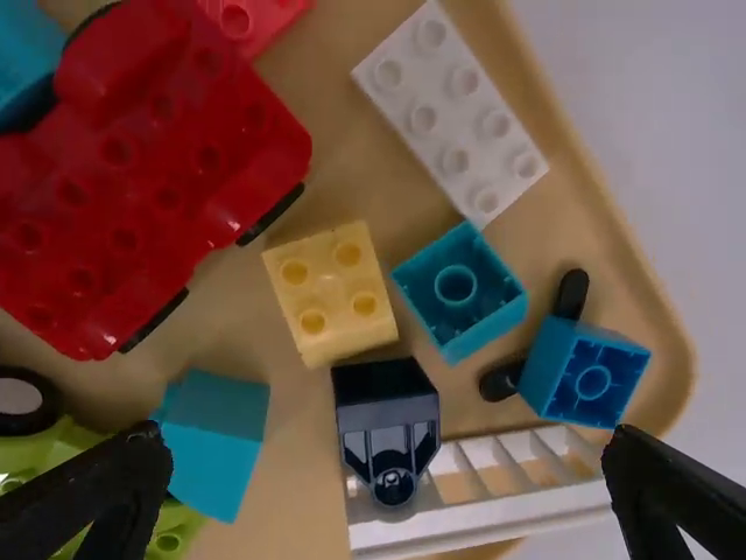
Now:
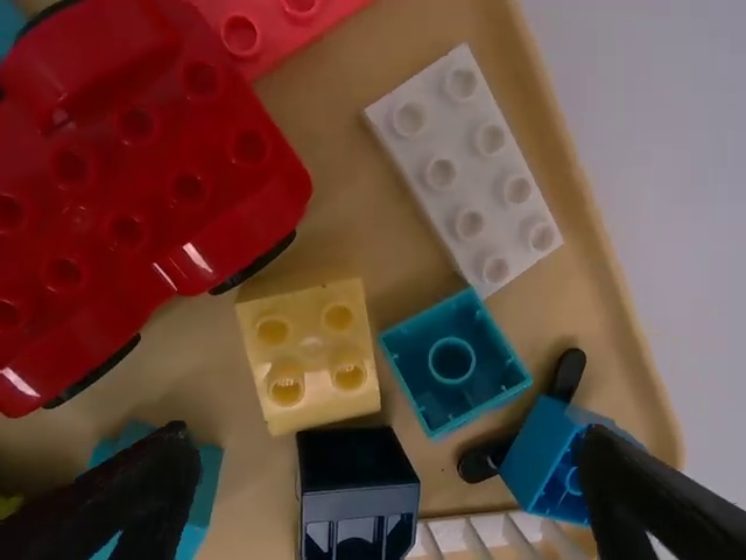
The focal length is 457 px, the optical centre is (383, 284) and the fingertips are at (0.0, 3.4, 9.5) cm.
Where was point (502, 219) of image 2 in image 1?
[487, 154]
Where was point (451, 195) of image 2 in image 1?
[436, 137]
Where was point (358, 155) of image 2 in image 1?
[351, 112]
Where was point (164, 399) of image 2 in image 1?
[215, 345]
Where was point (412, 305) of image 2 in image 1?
[417, 243]
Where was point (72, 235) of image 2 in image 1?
[125, 207]
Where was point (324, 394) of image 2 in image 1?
[346, 324]
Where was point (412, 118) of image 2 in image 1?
[392, 72]
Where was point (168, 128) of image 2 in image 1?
[187, 109]
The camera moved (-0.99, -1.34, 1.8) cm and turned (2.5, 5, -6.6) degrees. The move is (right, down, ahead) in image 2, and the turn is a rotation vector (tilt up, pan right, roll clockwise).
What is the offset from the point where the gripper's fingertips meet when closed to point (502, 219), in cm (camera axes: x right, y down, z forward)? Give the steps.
Same point in image 1: (487, 154)
Lens distortion: small
Without the rotation = (487, 154) rotated by (-2.5, -5, 6.6) degrees = (458, 187)
Shift in x = 458 - 502 = -44 px
Pixels from centre = 458 - 383 = 75 px
Depth = (focal length * move right - pixels from centre * move ahead) / shift = (457 * (-0.99) - 75 * 1.8) / (-44) = (-452.43 - 135) / (-44) = -587.43 / (-44) = 13.4 cm
Right of the camera = (x - centre x) * depth / focal length = (502 - 383) * 13.4 / 457 = 3.5 cm
Down from the camera = (y - centre y) * depth / focal length = (219 - 284) * 13.4 / 457 = -1.9 cm
Offset = (right, down, depth) - fingertips = (3.5, -1.9, 13.4) - (0.0, 3.4, 9.5) = (3.5, -5.3, 3.9) cm
Between the fingers? no
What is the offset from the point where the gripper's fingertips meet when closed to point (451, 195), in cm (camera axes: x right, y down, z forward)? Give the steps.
Same point in image 1: (436, 137)
Lens distortion: small
Without the rotation = (436, 137) rotated by (-2.5, -5, 6.6) degrees = (411, 164)
Shift in x = 411 - 451 = -40 px
Pixels from centre = 411 - 383 = 28 px
Depth = (focal length * move right - pixels from centre * move ahead) / shift = (457 * (-0.99) - 28 * 1.8) / (-40) = (-452.43 - 50.4) / (-40) = -502.83 / (-40) = 12.6 cm
Right of the camera = (x - centre x) * depth / focal length = (451 - 383) * 12.6 / 457 = 1.9 cm
Down from the camera = (y - centre y) * depth / focal length = (195 - 284) * 12.6 / 457 = -2.5 cm
Offset = (right, down, depth) - fingertips = (1.9, -2.5, 12.6) - (0.0, 3.4, 9.5) = (1.9, -5.9, 3.1) cm
Between the fingers? no
